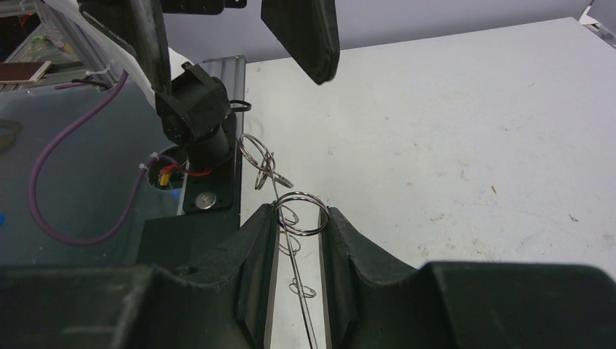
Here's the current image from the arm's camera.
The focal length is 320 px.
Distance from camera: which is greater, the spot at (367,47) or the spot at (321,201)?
spot at (367,47)
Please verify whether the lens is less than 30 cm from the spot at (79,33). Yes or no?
No.
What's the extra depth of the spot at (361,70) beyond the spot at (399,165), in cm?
15.3
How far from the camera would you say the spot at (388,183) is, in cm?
44.4
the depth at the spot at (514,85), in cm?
54.7
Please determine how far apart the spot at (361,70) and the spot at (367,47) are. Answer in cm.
8.2
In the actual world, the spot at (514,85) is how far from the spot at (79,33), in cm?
79.4
